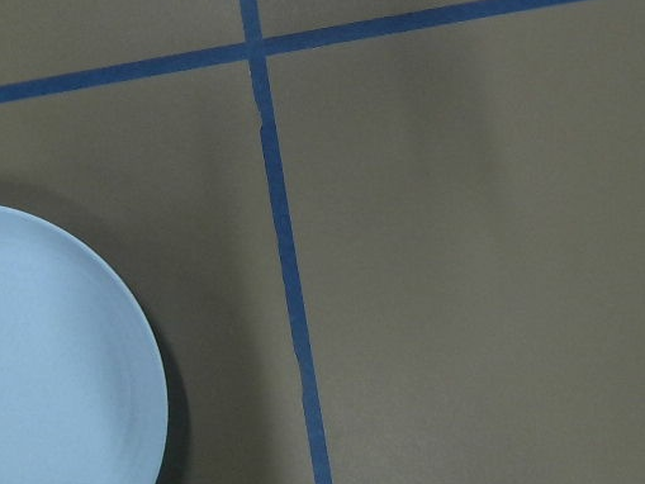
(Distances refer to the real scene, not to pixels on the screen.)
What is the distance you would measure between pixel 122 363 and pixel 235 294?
77mm

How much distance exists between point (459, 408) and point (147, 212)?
0.22 metres

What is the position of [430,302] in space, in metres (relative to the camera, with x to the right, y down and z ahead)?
(0.063, 0.035, 0.345)

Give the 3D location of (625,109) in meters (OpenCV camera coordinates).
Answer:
(0.174, -0.076, 0.336)

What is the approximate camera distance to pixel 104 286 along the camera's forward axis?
33.5 centimetres

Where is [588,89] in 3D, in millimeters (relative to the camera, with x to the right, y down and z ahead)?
(153, -88, 337)

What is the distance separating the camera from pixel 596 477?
34.4cm

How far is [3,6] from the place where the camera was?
1.142ft

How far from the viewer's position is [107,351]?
13.71 inches

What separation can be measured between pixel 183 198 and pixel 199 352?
93 millimetres

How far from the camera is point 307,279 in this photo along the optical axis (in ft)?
1.14

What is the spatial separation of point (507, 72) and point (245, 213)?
173 mm

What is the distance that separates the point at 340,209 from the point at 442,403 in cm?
13.0

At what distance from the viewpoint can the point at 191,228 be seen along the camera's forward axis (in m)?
0.35

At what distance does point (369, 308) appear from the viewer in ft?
1.14

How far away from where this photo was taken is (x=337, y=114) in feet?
1.13

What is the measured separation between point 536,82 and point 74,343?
1.024 ft

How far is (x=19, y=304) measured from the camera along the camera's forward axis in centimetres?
35.1
